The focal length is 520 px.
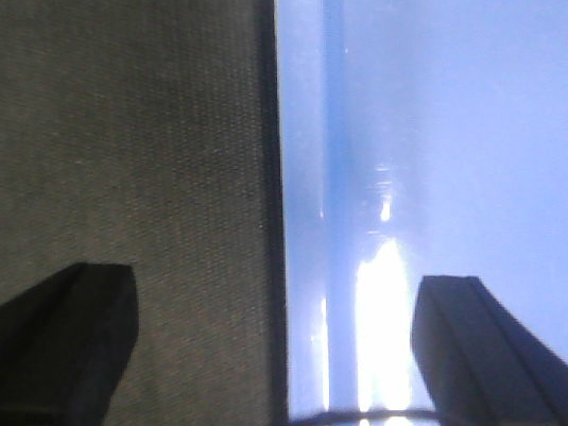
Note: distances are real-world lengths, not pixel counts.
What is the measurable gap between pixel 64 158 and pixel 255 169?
86 millimetres

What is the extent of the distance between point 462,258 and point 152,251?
137 mm

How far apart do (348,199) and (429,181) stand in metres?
0.04

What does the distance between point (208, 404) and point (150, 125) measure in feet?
0.42

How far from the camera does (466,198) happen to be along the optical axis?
0.761 feet

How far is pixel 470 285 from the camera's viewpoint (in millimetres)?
106

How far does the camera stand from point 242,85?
0.745 ft

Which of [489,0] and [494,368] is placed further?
[489,0]

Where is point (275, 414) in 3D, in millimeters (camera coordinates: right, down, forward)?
(-4, 90, 239)

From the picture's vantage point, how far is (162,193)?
0.23 meters

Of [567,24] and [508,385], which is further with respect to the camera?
[567,24]

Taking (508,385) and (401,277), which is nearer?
(508,385)

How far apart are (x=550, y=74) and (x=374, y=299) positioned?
0.402 ft

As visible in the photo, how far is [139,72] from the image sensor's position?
8.97 inches

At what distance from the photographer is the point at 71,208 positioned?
23.5cm

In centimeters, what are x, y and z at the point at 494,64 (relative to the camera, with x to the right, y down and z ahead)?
(9.0, -6.4, 22.7)

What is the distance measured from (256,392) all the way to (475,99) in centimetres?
16.1

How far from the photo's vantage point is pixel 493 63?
0.746ft

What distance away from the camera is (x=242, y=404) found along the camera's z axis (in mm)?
240

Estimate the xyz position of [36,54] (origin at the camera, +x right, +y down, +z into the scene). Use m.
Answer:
(-0.109, -0.070, 0.227)

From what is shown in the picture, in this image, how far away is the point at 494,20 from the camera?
22.6 centimetres
